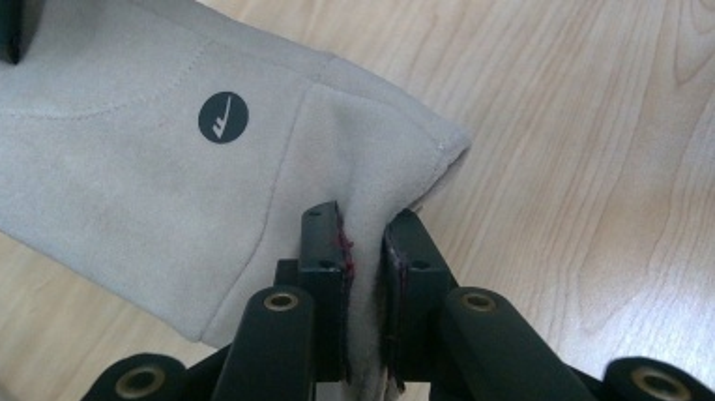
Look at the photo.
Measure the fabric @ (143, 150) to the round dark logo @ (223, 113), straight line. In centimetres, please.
3.1 centimetres.
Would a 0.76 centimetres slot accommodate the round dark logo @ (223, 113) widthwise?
No.
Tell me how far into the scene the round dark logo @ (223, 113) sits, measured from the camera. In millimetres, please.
143 millimetres.
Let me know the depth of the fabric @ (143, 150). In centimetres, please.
14.3 centimetres.
